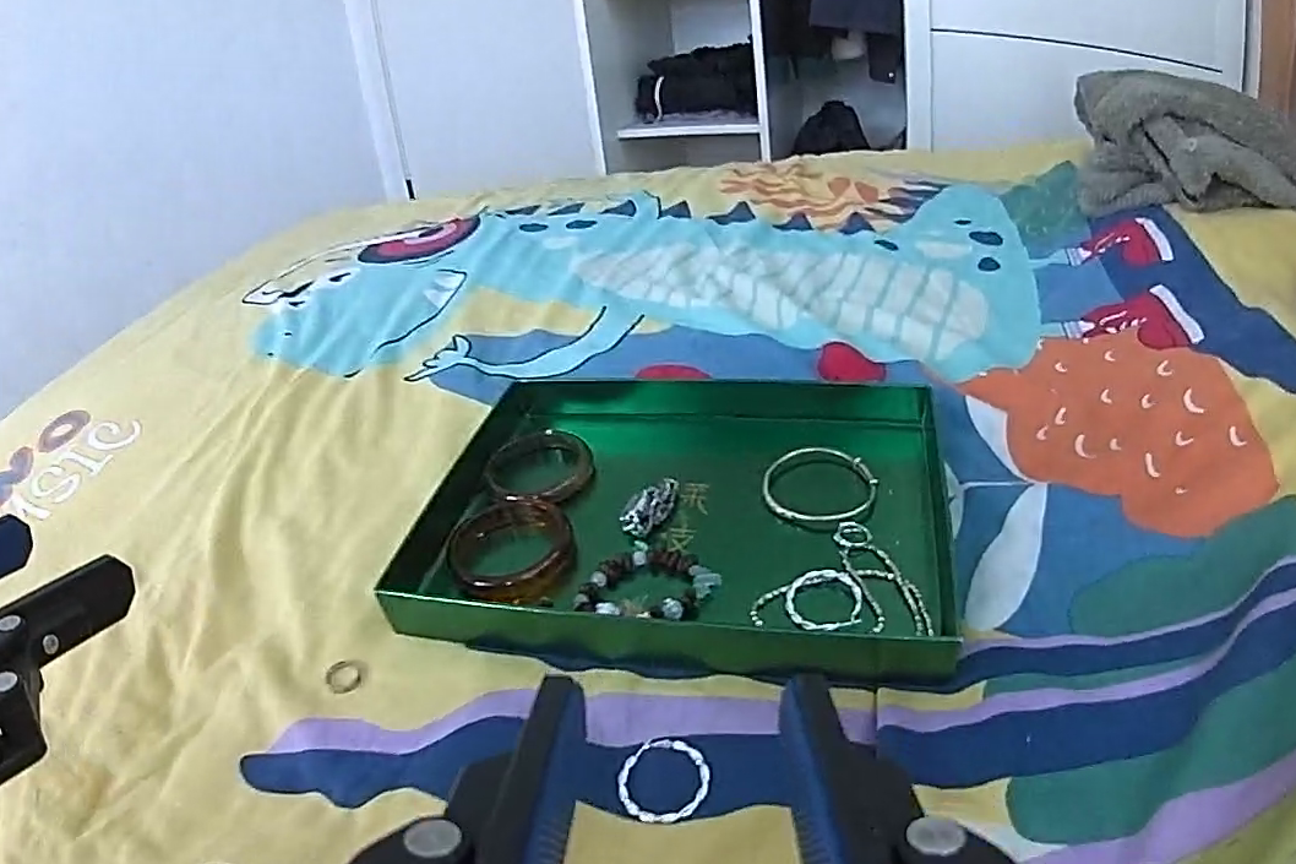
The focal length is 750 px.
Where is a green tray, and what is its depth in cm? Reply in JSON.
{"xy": [709, 436], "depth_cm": 51.2}
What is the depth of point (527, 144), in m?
2.244
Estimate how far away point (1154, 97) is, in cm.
61.0
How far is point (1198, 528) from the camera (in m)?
0.333
